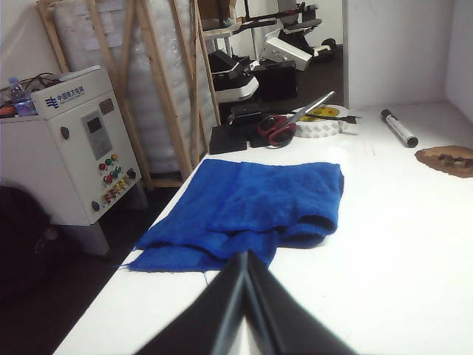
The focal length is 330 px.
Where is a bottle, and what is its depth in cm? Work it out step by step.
Location: (22, 100)
Opposite edges: (12, 77), (28, 115)
Size in pixels = √((28 - 12)² + (115 - 77)²) = 41 px
Real size ≈ 18.5 cm
Depth = focal length × real size / size in pixels = 330 × 18.5 / 41 = 148.9 cm
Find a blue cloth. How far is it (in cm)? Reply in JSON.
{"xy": [237, 207], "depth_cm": 40.6}
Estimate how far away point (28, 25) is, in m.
1.95
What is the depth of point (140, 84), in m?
2.05
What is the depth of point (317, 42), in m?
5.34
